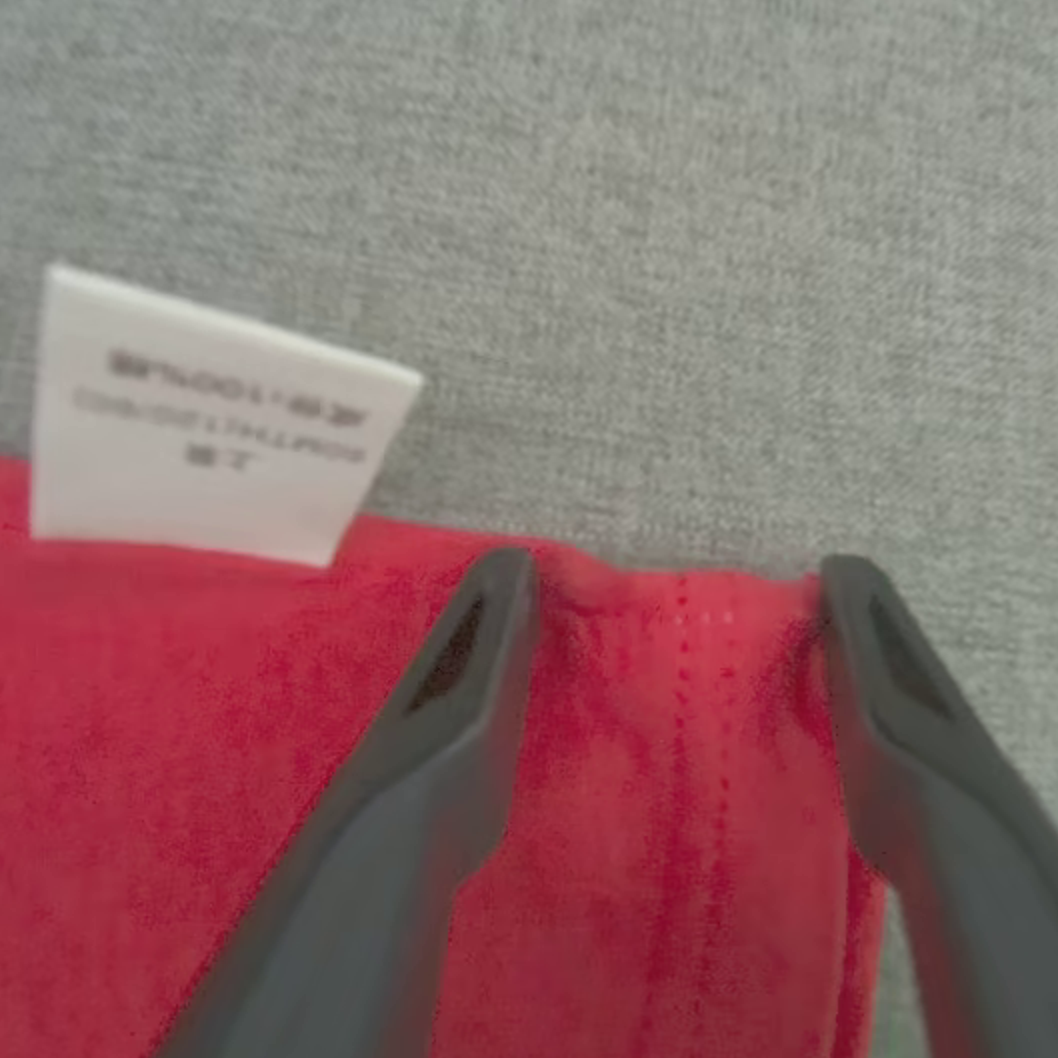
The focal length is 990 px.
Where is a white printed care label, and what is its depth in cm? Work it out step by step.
Pixel: (217, 423)
Opposite edges: (37, 398), (366, 491)
Size in pixels = sqrt((366 - 37)^2 + (491 - 398)^2) = 342 px
Real size ≈ 2.7 cm
Depth = focal length * real size / size in pixels = 990 * 2.7 / 342 = 7.8 cm
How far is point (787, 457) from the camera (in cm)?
11.3
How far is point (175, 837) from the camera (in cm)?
10.1
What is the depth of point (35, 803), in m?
0.099
